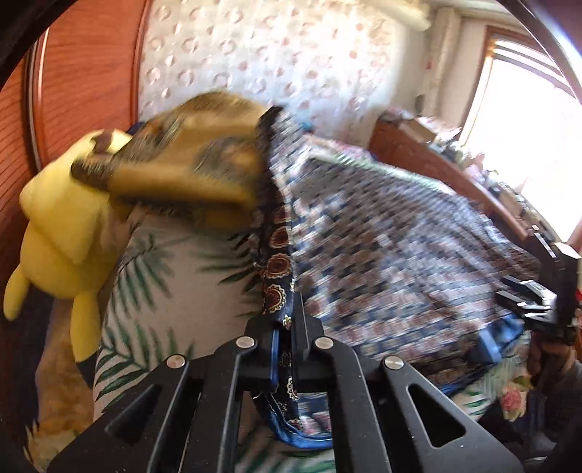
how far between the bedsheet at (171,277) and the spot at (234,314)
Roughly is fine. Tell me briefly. Around 5 cm, point to point.
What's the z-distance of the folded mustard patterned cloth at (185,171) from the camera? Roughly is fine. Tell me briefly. Estimated at 15 cm.
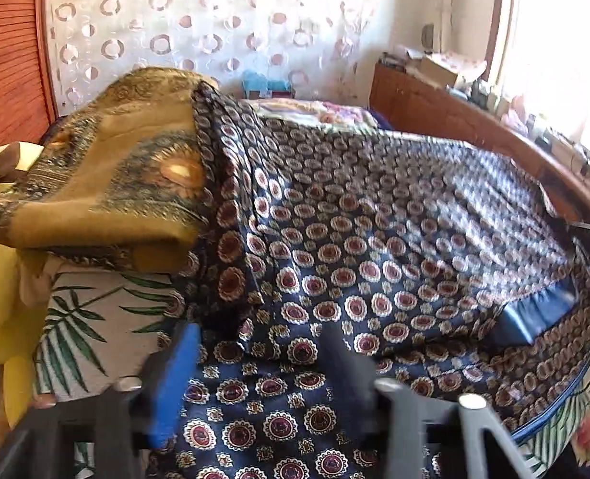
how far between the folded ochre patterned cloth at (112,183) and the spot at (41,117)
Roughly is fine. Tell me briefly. Around 98 cm, point to point.
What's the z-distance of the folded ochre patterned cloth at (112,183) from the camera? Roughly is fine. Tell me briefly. Estimated at 16 cm.
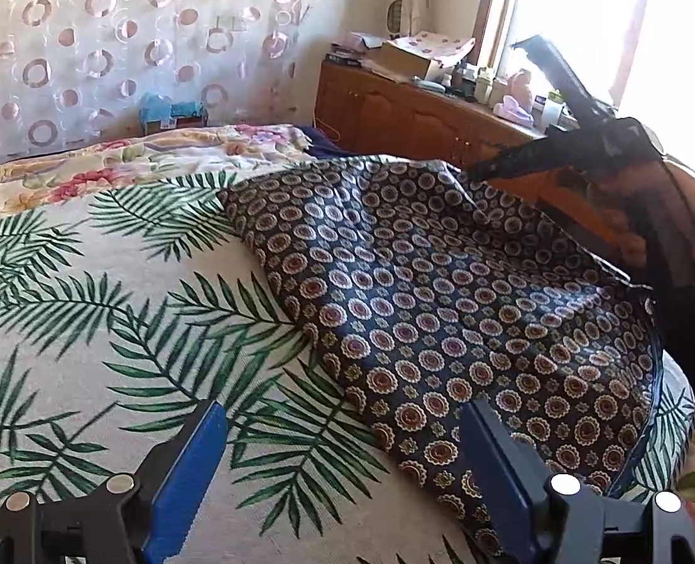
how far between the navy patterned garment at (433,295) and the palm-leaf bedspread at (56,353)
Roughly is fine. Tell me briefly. Around 24 cm, point to point.
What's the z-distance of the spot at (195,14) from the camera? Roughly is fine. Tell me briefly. Estimated at 144 cm.
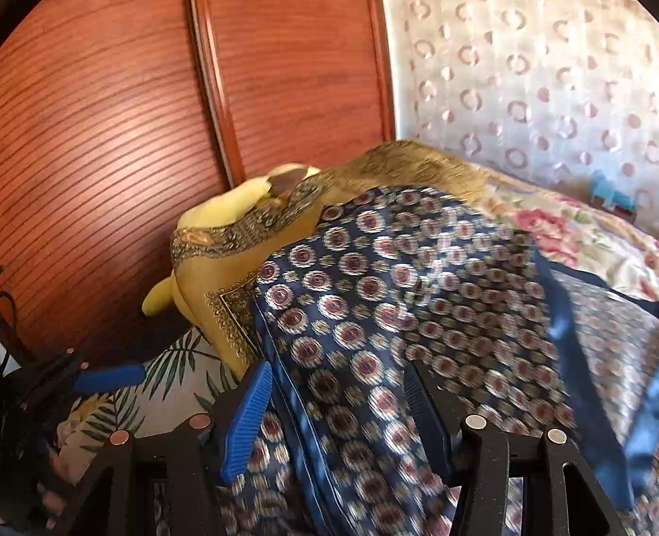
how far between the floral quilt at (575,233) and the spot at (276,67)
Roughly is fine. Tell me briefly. Around 98 cm, point to point.
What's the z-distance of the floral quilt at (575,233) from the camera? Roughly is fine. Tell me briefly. Estimated at 65 cm.
